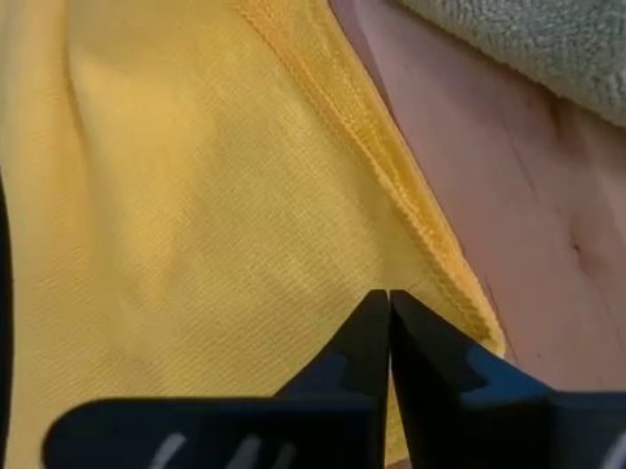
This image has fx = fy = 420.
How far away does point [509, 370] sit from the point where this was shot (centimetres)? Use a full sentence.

From the lens, point [509, 370] is about 6.2cm away.

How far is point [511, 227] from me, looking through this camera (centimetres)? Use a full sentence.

The depth of point [511, 227] is 11.3cm.

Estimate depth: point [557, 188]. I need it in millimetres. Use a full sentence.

The camera sees point [557, 188] at a depth of 108mm.

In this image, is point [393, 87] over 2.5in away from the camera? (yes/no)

yes

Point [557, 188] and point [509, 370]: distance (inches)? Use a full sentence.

The Euclidean distance from point [557, 188] to point [509, 370] measures 2.6in.

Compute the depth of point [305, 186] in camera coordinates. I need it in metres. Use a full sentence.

Seen from the camera, point [305, 186] lies at a depth of 0.132m.

